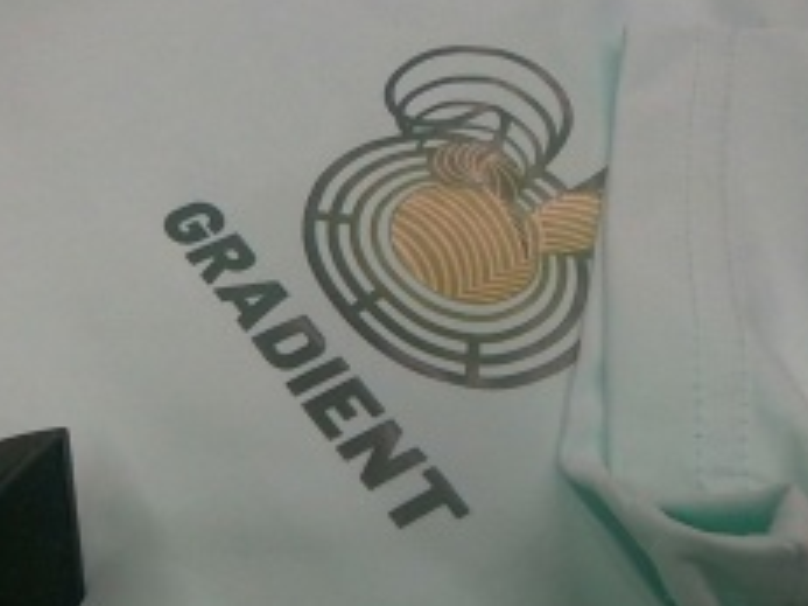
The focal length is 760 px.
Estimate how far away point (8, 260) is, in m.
0.118
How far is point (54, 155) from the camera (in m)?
0.128
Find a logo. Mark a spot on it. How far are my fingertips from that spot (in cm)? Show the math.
Where the fingertips would meet: pixel (429, 443), depth ≈ 11.2 cm
Logo: pixel (449, 232), depth ≈ 12.0 cm
Ahead = object depth - fingertip depth = 12.0 - 11.2 = 0.8 cm
Right of the fingertips ≈ 0.4 cm
Down from the fingertips ≈ -3.3 cm
Total distance = √(ahead² + right² + down²) = √(0.8² + 0.4² + (-3.3)²) = 3.4 cm
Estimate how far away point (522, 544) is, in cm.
9.7
